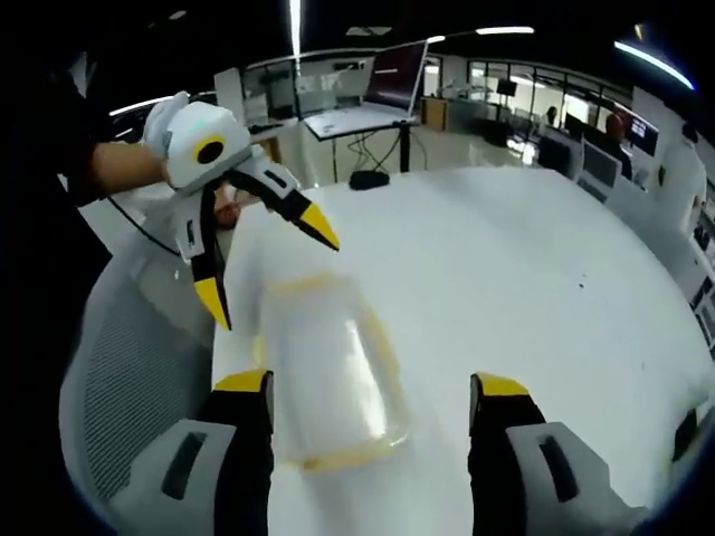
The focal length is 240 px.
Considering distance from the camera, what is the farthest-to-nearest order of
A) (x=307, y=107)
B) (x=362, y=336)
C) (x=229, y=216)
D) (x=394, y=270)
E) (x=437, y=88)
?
(x=307, y=107) → (x=437, y=88) → (x=229, y=216) → (x=394, y=270) → (x=362, y=336)

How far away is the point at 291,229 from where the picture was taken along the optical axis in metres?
0.442

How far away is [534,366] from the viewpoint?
0.711ft

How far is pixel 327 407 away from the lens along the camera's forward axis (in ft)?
0.697

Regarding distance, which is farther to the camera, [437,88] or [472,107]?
[437,88]

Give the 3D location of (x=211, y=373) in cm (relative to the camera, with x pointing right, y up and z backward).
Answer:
(-21.7, -14.2, -25.4)

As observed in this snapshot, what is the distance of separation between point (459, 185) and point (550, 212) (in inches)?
10.17

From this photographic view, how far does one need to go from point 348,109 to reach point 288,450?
93.3 centimetres

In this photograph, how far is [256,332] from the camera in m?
0.280

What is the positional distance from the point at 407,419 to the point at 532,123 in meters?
5.616

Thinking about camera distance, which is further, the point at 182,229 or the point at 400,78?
the point at 400,78

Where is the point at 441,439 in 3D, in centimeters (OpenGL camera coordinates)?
(7.2, -16.3, -17.9)

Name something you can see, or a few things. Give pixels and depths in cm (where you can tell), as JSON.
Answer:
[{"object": "chair", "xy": [124, 369]}, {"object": "monitor", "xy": [397, 74], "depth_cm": 51.7}, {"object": "container", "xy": [331, 374], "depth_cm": 23.8}]

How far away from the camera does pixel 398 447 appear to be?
17.9cm

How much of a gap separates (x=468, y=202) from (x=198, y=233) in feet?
1.662

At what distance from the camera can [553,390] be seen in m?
0.189

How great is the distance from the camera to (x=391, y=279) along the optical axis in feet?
1.091

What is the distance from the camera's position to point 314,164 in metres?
2.105
